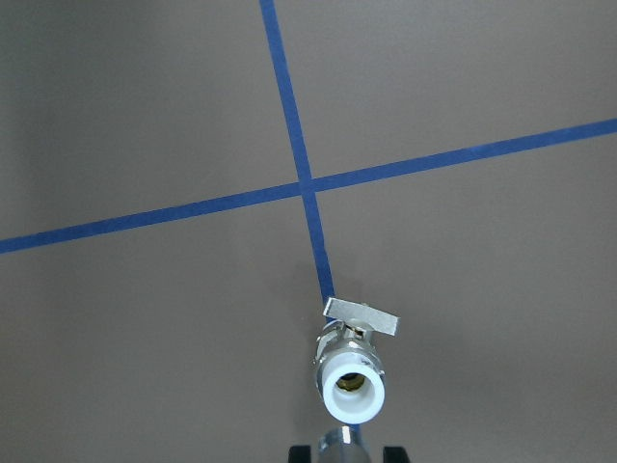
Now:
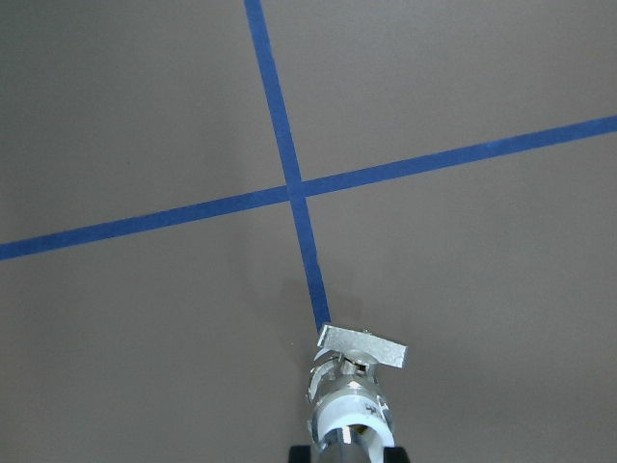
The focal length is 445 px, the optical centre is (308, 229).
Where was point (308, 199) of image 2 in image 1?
[317, 194]
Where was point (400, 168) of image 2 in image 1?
[396, 168]
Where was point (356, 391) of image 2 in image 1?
[354, 349]
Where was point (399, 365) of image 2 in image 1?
[392, 333]
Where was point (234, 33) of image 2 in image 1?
[257, 53]
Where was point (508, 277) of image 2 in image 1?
[490, 263]
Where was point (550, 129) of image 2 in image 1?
[527, 136]
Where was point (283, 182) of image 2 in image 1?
[296, 179]
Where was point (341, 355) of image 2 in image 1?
[343, 324]
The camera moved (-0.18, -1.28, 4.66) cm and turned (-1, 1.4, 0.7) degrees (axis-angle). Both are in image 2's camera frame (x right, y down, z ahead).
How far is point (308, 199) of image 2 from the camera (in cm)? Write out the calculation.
Match in image 1: (317, 194)
Lens distortion: small
With the camera's turn undone = (317, 194) rotated by (1, -1.4, -0.7) degrees = (306, 186)
Parallax in y = 186 - 199 = -13 px
Pixels from centre = 186 - 229 = -43 px
Depth = (focal length * move down - pixels from centre * move ahead) / parallax = (445 * (-1.28) - (-43) * 4.66) / (-13) = (-569.6 - (-200.38)) / (-13) = -369.22 / (-13) = 28.4 cm
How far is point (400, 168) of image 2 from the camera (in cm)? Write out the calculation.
Match in image 1: (396, 168)
Lens distortion: small
With the camera's turn undone = (396, 168) rotated by (1, -1.4, -0.7) degrees = (384, 159)
Parallax in x = 384 - 400 = -16 px
Pixels from centre = 384 - 308 = 76 px
Depth = (focal length * move right - pixels from centre * move ahead) / parallax = (445 * (-0.18) - 76 * 4.66) / (-16) = (-80.1 - 354.16) / (-16) = -434.26 / (-16) = 27.1 cm
